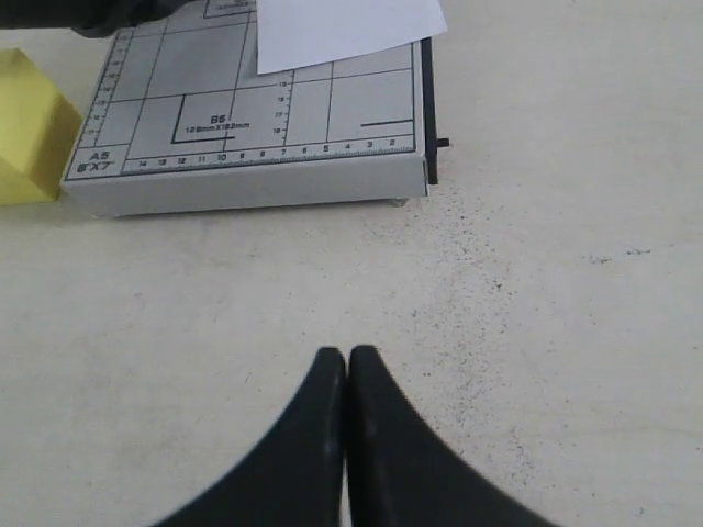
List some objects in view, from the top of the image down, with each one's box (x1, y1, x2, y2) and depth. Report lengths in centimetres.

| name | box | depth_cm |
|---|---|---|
| white paper sheet | [257, 0, 447, 74] | 29.0 |
| gray paper cutter | [62, 0, 437, 216] | 27.3 |
| yellow block | [0, 49, 81, 205] | 30.3 |

